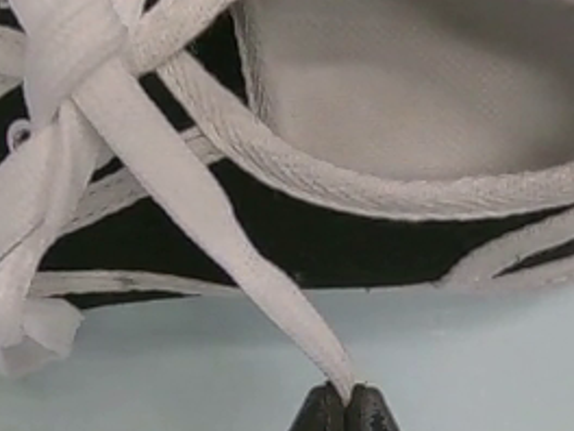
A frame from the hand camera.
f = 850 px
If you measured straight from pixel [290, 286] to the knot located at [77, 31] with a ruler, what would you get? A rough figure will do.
2 in.
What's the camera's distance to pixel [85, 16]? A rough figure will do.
5 in.
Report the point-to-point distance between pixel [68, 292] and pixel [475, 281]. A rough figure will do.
3 in.
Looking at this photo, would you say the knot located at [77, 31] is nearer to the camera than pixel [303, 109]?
Yes.
